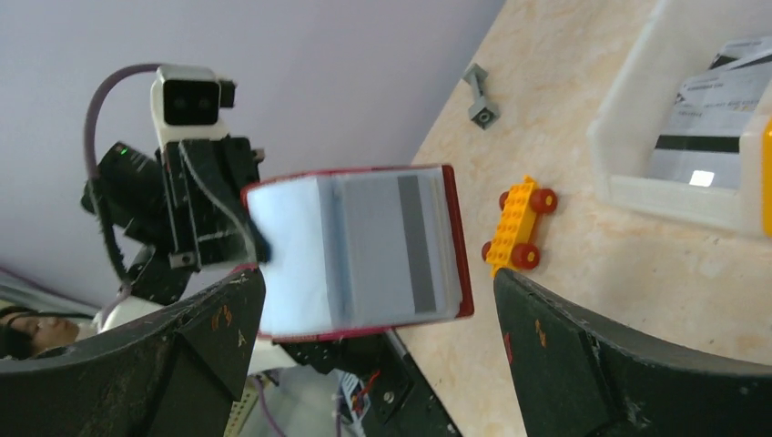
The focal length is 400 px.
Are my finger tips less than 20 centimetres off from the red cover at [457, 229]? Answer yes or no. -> Yes.
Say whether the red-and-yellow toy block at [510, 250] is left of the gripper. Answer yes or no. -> No.
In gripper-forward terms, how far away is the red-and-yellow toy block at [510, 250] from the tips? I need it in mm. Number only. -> 159
